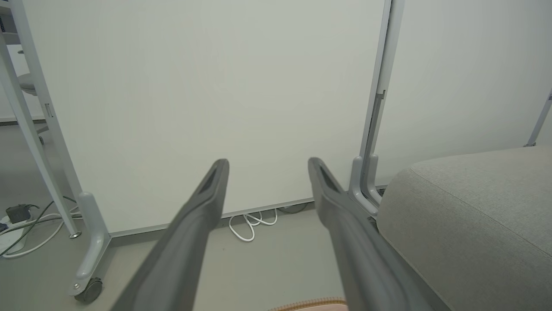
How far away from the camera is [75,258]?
68.5 centimetres

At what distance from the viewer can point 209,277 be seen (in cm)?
63.4

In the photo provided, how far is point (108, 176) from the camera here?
2.040ft

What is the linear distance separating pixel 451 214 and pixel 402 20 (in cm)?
62.8

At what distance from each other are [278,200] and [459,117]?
2.896 ft

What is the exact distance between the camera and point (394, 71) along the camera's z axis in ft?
2.487

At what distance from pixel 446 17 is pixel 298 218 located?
3.054 ft

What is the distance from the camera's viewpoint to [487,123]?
972 millimetres

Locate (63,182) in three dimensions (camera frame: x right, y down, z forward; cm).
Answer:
(-79.7, 12.4, 74.8)

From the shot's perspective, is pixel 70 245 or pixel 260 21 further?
pixel 70 245

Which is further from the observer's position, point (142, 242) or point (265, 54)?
point (142, 242)

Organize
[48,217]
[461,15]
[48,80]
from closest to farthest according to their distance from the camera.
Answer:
[48,80], [461,15], [48,217]

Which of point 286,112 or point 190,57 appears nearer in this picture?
point 190,57

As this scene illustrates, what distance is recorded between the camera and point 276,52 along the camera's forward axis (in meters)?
0.624

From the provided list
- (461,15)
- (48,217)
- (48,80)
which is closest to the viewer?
(48,80)

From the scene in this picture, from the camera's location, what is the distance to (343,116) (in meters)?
0.771

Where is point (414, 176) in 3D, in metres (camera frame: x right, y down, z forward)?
(0.367, 0.074, 0.553)

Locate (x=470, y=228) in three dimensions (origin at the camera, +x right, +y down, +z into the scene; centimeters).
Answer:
(38.4, 15.7, 39.8)

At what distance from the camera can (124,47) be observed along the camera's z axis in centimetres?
51.7

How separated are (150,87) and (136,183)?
30.5 centimetres

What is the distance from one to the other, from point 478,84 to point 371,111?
1.723ft

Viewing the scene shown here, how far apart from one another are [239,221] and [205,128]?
1.379ft

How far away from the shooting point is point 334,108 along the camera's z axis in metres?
0.750
